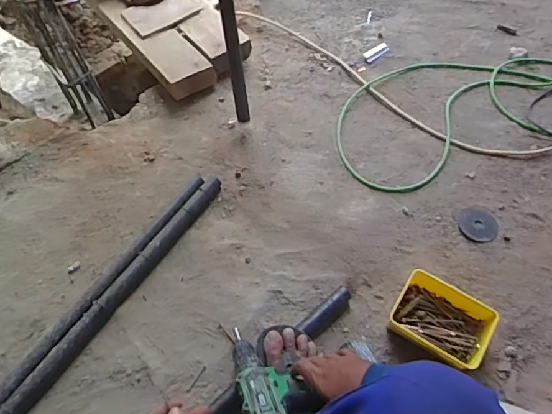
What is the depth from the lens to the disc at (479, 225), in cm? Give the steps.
Edge pixels: (457, 225), (498, 225)
Actual size across the line of sight ≈ 8.2 cm
Apparent size = 498 - 457 = 41 px
Focal length ≈ 470 px
Depth = focal length * actual size / apparent size = 470 * 8.2 / 41 = 94.0 cm
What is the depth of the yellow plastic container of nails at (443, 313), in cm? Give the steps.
Edge pixels: (399, 294), (489, 345)
Actual size across the line of sight ≈ 18.0 cm
Apparent size = sqrt((489 - 399)^2 + (345 - 294)^2) = 103 px
Depth = focal length * actual size / apparent size = 470 * 18.0 / 103 = 82.1 cm
